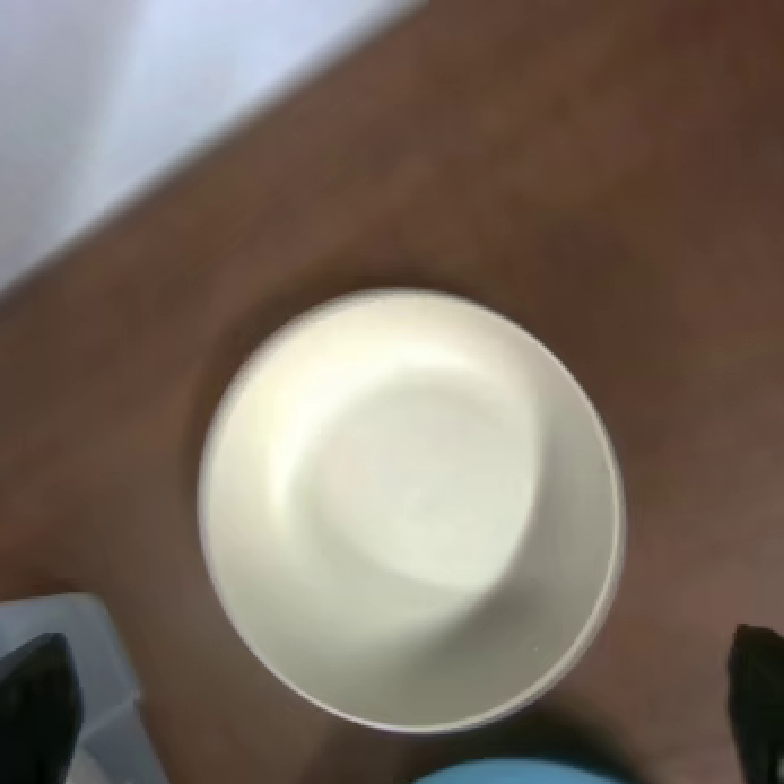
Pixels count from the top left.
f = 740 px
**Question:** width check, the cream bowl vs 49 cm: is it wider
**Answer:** nope

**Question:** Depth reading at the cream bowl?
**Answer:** About 38.5 cm from the camera.

